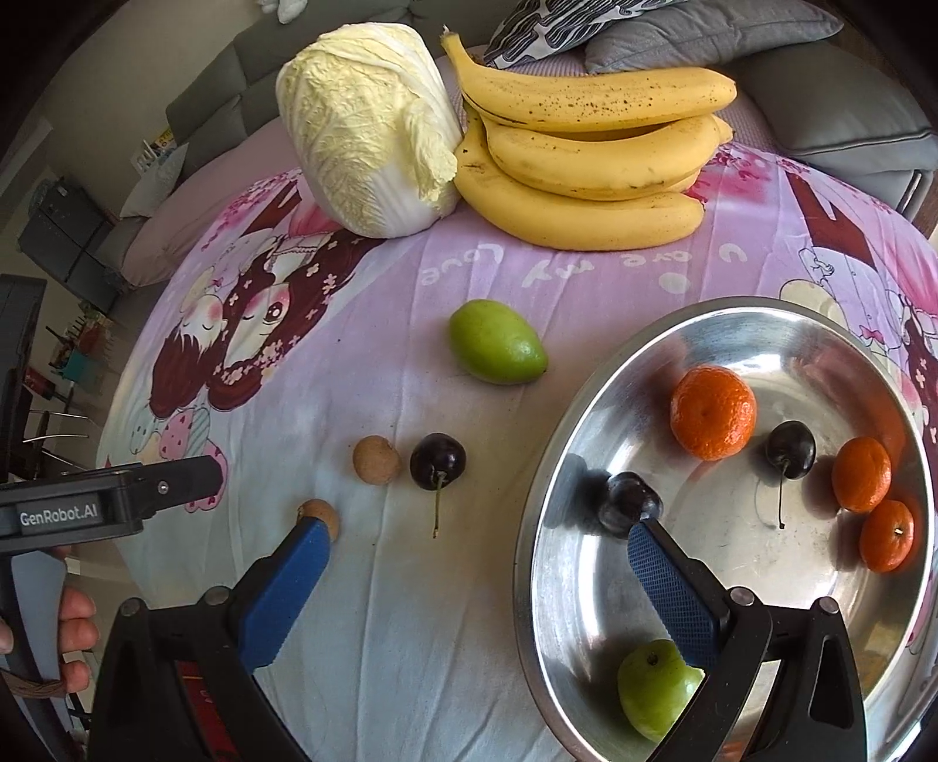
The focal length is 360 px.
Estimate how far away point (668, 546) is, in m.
0.084
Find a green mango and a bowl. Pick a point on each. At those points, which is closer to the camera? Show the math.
Green mango: pixel (493, 342), depth ≈ 16.6 cm
Bowl: pixel (584, 609), depth ≈ 13.3 cm
Compare the depths: 13.3 < 16.6
Answer: bowl
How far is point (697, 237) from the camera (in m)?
0.187
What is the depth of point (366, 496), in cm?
18.5
